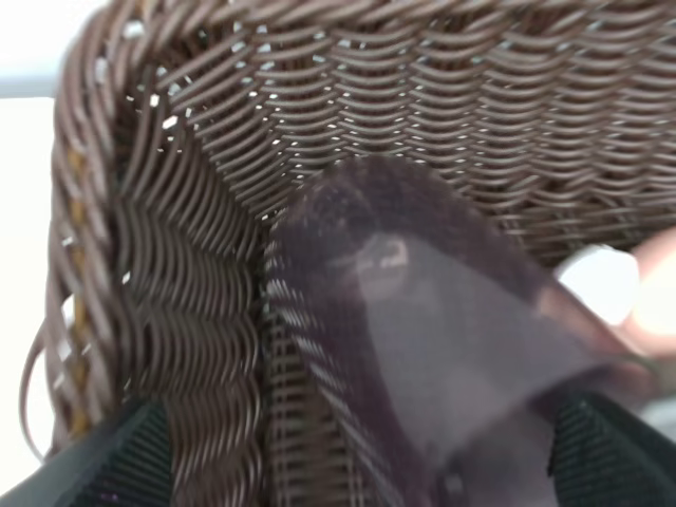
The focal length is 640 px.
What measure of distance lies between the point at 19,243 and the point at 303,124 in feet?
0.403

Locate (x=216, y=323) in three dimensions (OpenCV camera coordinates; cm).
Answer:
(-4.1, 2.1, 20.4)

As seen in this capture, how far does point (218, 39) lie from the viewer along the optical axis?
0.530 ft

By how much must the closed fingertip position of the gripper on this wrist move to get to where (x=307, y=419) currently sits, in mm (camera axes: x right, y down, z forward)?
(-16, 26, 100)

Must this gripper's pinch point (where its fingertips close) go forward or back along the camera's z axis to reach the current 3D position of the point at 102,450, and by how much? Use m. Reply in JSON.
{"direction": "back", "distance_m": 0.026}

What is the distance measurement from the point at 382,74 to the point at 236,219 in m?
0.072

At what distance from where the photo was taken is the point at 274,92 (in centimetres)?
18.0

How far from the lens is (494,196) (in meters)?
0.231

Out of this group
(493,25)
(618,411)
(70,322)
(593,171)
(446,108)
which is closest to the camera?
(618,411)

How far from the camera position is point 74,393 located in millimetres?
139

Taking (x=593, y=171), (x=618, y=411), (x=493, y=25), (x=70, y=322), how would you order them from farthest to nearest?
(x=593, y=171), (x=493, y=25), (x=70, y=322), (x=618, y=411)

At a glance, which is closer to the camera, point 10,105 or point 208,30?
point 208,30

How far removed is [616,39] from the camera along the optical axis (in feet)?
0.566

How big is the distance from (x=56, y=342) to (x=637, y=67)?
0.168m

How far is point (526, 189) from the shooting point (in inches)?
9.03

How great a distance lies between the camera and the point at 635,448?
0.310ft

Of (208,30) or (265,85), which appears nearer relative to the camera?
(208,30)

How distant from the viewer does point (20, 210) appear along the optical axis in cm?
24.3

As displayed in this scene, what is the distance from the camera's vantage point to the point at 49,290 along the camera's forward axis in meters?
0.143

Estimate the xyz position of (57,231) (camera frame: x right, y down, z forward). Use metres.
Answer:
(-0.064, -0.006, 0.144)

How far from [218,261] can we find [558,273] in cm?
11.2

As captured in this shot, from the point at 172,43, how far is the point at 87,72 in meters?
0.021

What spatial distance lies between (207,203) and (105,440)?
0.104 meters

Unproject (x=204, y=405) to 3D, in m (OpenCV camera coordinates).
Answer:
(-0.041, 0.043, 0.190)

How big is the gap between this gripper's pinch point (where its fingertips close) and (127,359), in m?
0.060

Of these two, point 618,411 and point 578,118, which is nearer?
point 618,411

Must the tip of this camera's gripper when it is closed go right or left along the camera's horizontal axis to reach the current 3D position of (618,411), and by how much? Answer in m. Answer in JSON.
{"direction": "right", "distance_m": 0.042}
